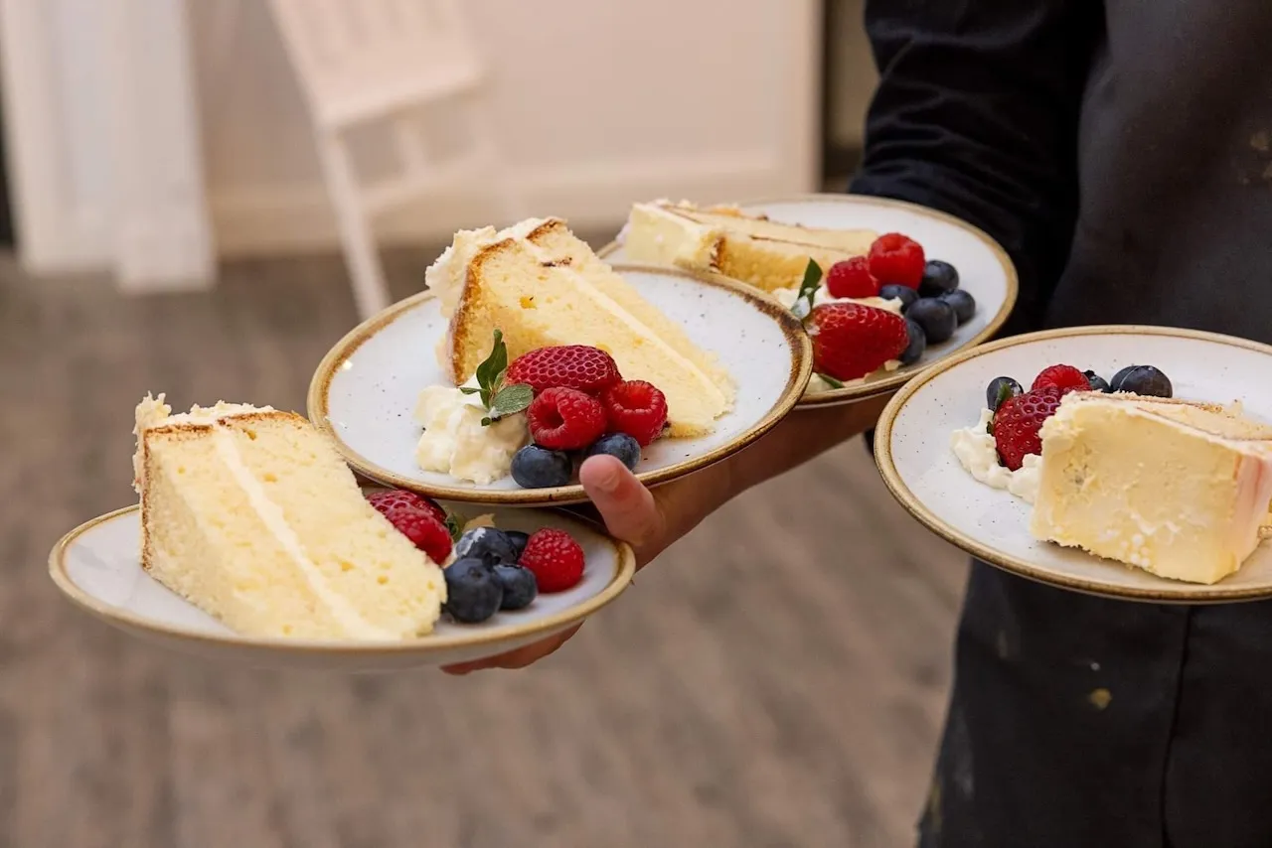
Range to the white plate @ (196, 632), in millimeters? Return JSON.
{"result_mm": 678}

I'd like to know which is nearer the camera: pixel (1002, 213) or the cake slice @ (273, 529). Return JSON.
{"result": "cake slice @ (273, 529)"}

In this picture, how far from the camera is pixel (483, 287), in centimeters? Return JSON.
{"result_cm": 85.0}

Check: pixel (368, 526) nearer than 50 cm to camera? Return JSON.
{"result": false}

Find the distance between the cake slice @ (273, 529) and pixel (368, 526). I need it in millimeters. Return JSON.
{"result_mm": 34}

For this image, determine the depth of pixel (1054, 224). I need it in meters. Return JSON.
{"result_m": 0.980}

